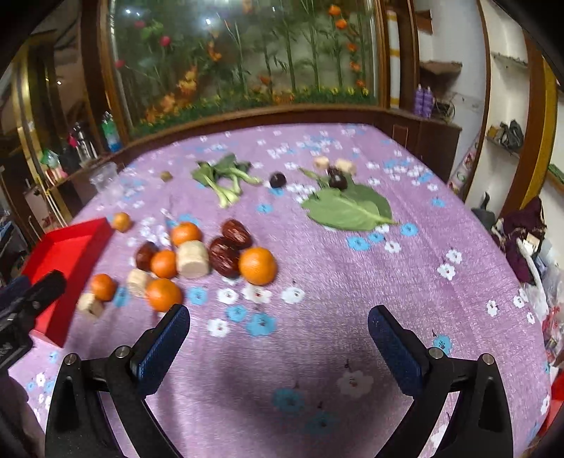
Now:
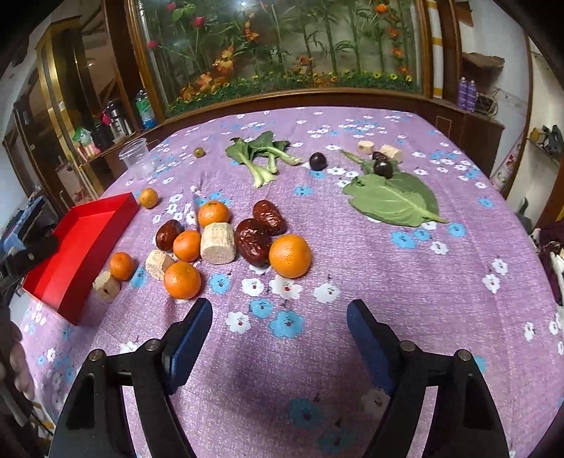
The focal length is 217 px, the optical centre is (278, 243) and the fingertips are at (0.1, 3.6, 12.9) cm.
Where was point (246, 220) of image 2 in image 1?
[216, 238]
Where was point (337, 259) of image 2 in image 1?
[300, 265]
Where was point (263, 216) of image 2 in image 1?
[231, 233]
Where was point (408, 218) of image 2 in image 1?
[362, 224]
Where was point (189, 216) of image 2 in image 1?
[162, 237]
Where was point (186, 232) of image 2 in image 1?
[163, 252]
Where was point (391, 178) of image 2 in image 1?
[345, 190]
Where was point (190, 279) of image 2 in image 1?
[171, 293]
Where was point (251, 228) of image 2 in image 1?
[222, 244]
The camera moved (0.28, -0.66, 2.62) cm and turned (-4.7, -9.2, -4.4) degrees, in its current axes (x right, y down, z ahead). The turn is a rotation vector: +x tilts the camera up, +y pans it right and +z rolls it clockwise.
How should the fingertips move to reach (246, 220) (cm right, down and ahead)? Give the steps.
In image 1: (216, 238)
Lens distortion: small
Without the rotation = (216, 238) rotated by (4.7, 9.2, 4.4) degrees = (253, 217)
Disparity in x = 253 - 246 = 7 px, too small to triangulate
Depth ≈ 20.5 cm
Right of the camera = (x - centre x) × depth / focal length = (246 - 278) × 20.5 / 217 = -3.0 cm
Down from the camera = (y - centre y) × depth / focal length = (220 - 243) × 20.5 / 217 = -2.2 cm
From the fingertips = (right, down, depth) - fingertips = (-3.0, -2.2, 20.5) - (0.1, 3.6, 12.9) = (-3.1, -5.8, 7.6) cm
Between the fingers? no
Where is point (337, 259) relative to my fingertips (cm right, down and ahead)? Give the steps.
In image 1: (300, 265)
Lens distortion: small
Without the rotation = (300, 265) rotated by (4.7, 9.2, 4.4) degrees = (335, 251)
Disparity in y = 251 - 259 = -8 px, too small to triangulate
Depth ≈ 19.3 cm
Right of the camera ≈ 5.4 cm
Down from the camera ≈ 1.5 cm
From the fingertips = (right, down, depth) - fingertips = (5.4, 1.5, 19.3) - (0.1, 3.6, 12.9) = (5.3, -2.1, 6.4) cm
Between the fingers? no
